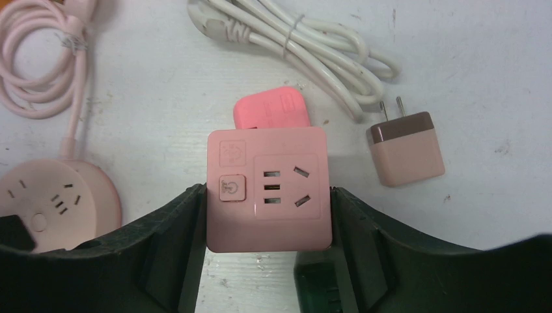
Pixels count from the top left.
Question: Which side of the photo, top or bottom, should a crop start from so that the brown adapter at pixel (407,158) disappears before the pink adapter at pixel (269,215)?
Answer: top

Question: If the camera photo were rotated 360 degrees, which side of the pink adapter at pixel (269,215) would the brown adapter at pixel (407,158) appear on: right or left?
Answer: right

Question: A vertical partition drawn in the image halfway between the brown adapter at pixel (407,158) and the pink adapter at pixel (269,215) splits the picture in two. Which part holds the pink adapter at pixel (269,215): left or right?
Answer: left

